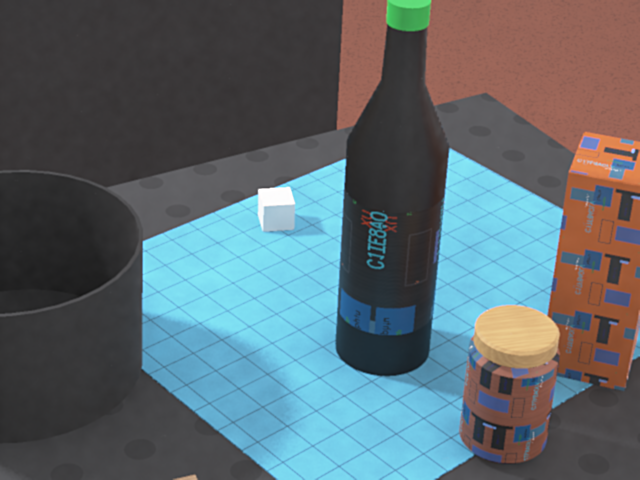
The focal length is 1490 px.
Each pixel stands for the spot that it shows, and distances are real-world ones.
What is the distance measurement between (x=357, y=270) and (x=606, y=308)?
0.19 metres

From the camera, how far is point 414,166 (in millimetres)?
1063

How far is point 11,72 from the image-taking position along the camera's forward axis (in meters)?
1.63

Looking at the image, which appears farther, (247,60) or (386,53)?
(247,60)

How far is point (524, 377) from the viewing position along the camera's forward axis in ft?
3.38

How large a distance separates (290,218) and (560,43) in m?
2.65

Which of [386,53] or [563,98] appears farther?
[563,98]

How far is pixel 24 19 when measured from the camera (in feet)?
5.28

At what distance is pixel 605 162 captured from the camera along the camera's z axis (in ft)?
3.57

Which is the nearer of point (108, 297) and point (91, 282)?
point (108, 297)

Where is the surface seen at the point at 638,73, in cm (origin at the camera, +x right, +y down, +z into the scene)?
(79.7, -41.7, 371.8)

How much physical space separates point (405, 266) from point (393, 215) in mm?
47

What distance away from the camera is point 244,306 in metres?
1.23

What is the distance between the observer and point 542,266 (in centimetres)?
130.3

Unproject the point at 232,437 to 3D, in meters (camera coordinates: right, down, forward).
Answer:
(-0.064, 0.145, 1.093)

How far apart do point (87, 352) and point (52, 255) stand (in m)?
0.18

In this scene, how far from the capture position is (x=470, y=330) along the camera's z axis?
3.996ft
